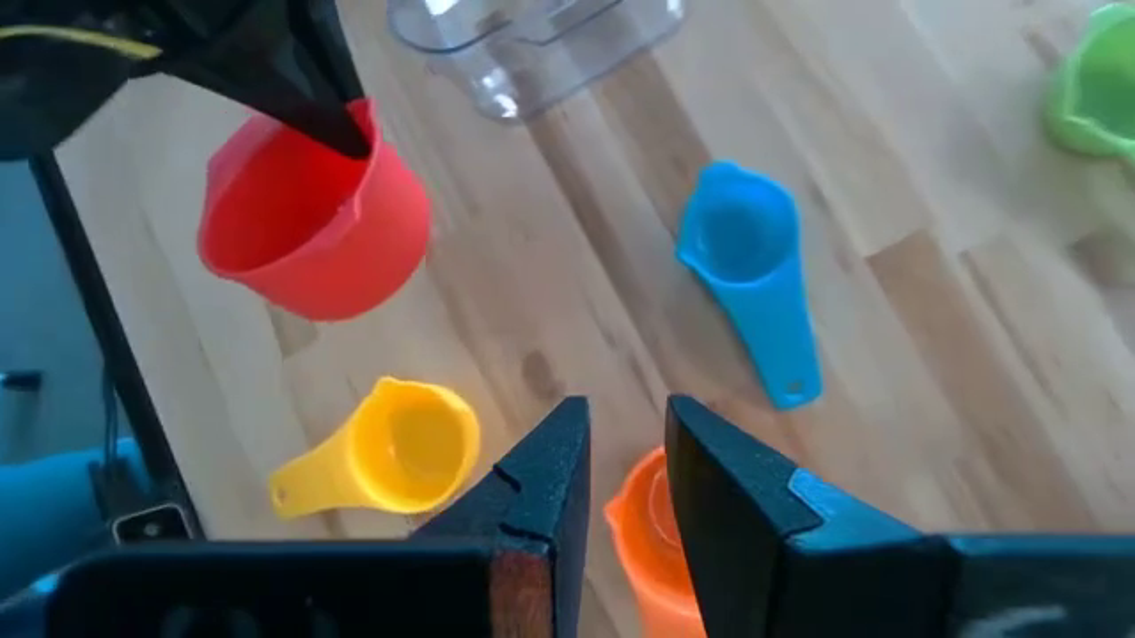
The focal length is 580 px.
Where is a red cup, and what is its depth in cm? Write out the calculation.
Location: (357, 211)
Edges: (199, 230), (426, 198)
Apparent size = sqrt((426 - 199)^2 + (230 - 198)^2) = 229 px
Real size ≈ 8.3 cm
Distance from the camera = focal length * real size / apparent size = 580 * 8.3 / 229 = 21.0 cm
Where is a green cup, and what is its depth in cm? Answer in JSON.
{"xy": [1089, 114], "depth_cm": 30.4}
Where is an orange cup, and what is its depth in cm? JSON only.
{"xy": [641, 511], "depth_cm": 29.3}
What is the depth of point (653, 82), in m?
0.351
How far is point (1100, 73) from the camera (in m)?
0.301
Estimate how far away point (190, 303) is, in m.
0.394
